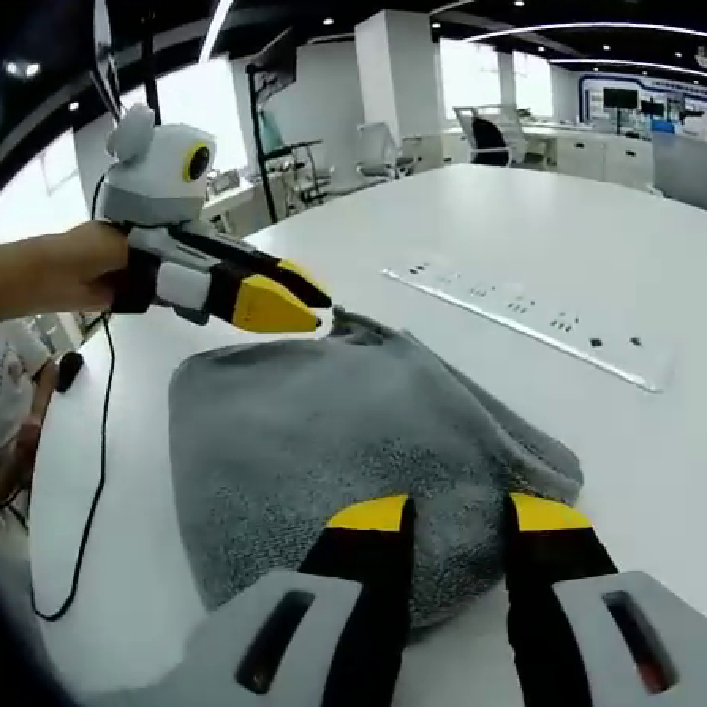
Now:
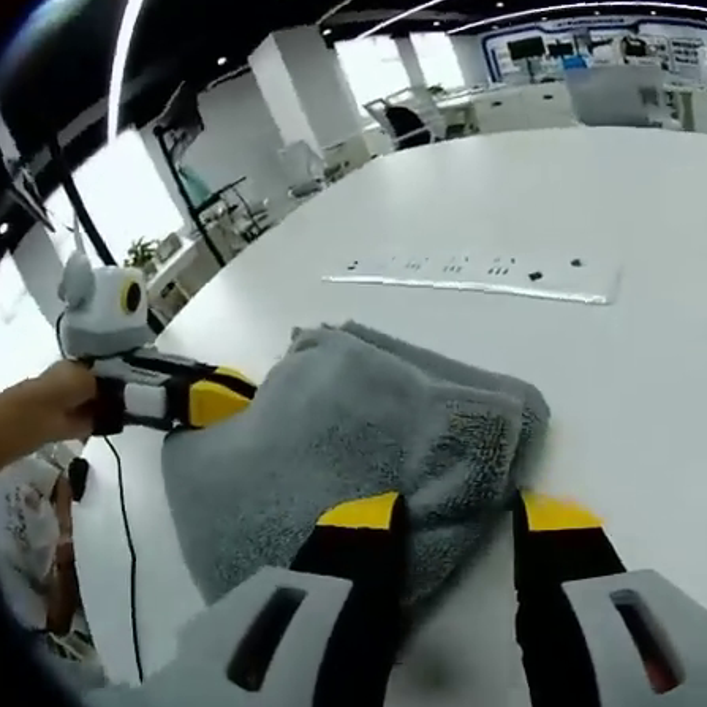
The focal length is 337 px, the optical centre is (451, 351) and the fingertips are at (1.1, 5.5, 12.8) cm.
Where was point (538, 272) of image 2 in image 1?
[598, 340]
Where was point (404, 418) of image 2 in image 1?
[458, 453]
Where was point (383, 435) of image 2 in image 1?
[439, 467]
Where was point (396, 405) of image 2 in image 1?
[451, 436]
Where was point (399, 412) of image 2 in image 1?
[453, 444]
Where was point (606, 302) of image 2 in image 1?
[655, 391]
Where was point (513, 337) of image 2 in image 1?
[561, 399]
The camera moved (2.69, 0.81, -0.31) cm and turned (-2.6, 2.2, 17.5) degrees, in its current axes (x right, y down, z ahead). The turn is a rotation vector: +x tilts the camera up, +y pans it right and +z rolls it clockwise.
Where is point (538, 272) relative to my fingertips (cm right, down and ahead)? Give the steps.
Same point in image 1: (598, 340)
Lens distortion: too large to triangulate
Depth ≈ 24.1 cm
Right of the camera ≈ 6.5 cm
Down from the camera ≈ -5.9 cm
From the fingertips = (right, down, depth) − fingertips = (6.5, -5.9, 24.1) − (1.1, 5.5, 12.8) = (5.4, -11.4, 11.3) cm
Would closing now pinch that exact spot? no
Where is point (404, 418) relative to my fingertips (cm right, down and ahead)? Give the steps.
Same point in image 1: (458, 453)
Lens distortion: small
Corrected for the turn = (458, 453) rotated by (2.6, -2.2, -17.5) degrees = (473, 432)
Shift in x = 473 − 404 = 69 px
Pixels from centre = 473 − 451 = 22 px
Depth = (focal length × move right − pixels from centre × move ahead) / shift = (337 × 2.69 − 22 × (-0.31)) / 69 = (906.53 − (-6.82)) / 69 = 913.35 / 69 = 13.2 cm
Right of the camera = (x − centre x) × depth / focal length = (404 − 451) × 13.2 / 337 = -1.8 cm
Down from the camera = (y − centre y) × depth / focal length = (418 − 351) × 13.2 / 337 = 2.6 cm
From the fingertips = (right, down, depth) − fingertips = (-1.8, 2.6, 13.2) − (1.1, 5.5, 12.8) = (-2.9, -2.9, 0.4) cm
Would closing now pinch that exact spot? no
